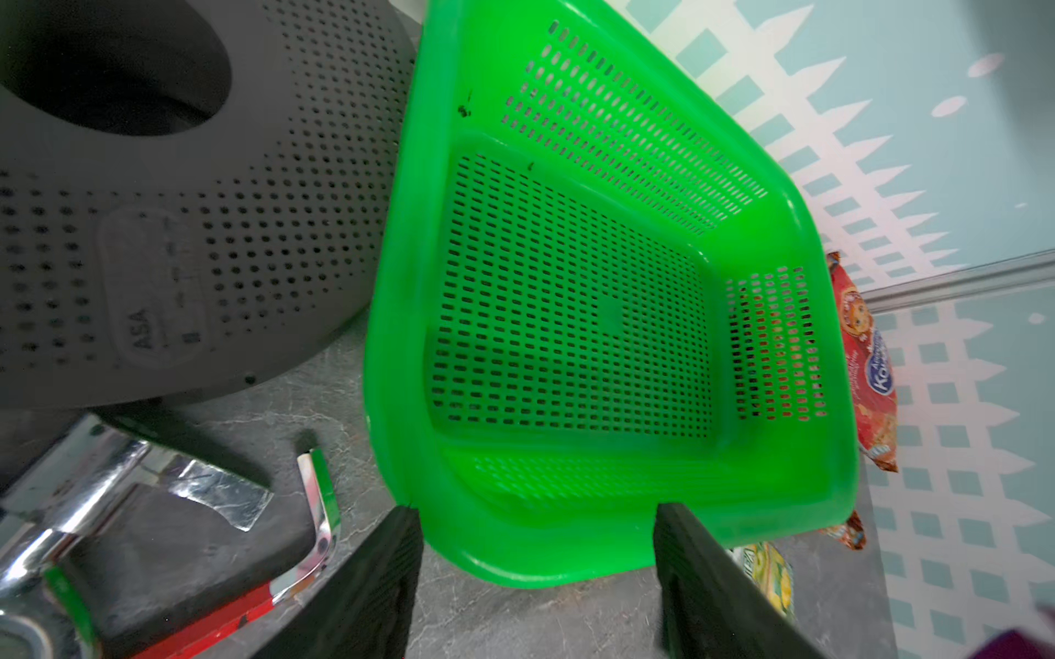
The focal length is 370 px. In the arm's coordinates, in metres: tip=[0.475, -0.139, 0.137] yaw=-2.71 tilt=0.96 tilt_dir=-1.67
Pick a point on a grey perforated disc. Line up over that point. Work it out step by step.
Grey perforated disc: at (129, 264)
Where the gripper would land: (481, 513)
Error right in the image ≈ -0.100 m
Error up in the image ≈ 0.066 m
Image right, in the arm's axes = (cos(yaw), sin(yaw)) = (cos(-2.71), sin(-2.71)) = (-0.908, -0.418)
Image up, in the arm's axes = (-sin(yaw), cos(yaw)) = (0.418, -0.908)
Move = error right × image right + error up × image up = -0.100 × (-0.908, -0.418) + 0.066 × (0.418, -0.908) = (0.118, -0.018) m
Target = tip + move = (0.475, -0.139) + (0.118, -0.018) = (0.593, -0.157) m
Length of the move = √(0.118² + (-0.018)²) = 0.119 m
Already lined up (within 0.02 m)? 0.119 ≥ 0.02, so no
